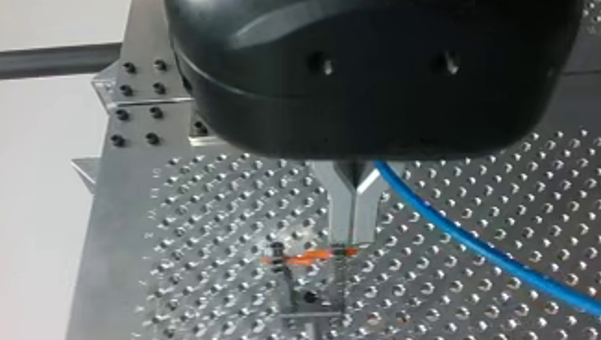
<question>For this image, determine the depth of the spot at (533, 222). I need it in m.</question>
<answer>Approximately 0.415 metres.</answer>
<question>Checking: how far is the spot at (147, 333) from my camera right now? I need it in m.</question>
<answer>Approximately 0.382 metres.</answer>
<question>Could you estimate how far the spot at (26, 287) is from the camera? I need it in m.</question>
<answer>Roughly 1.205 metres from the viewpoint.</answer>
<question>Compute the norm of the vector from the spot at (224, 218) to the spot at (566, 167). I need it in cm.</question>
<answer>That's roughly 27.3 centimetres.</answer>
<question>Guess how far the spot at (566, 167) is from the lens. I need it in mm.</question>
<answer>443 millimetres, roughly.</answer>
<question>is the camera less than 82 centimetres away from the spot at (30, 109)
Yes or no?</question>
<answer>no</answer>
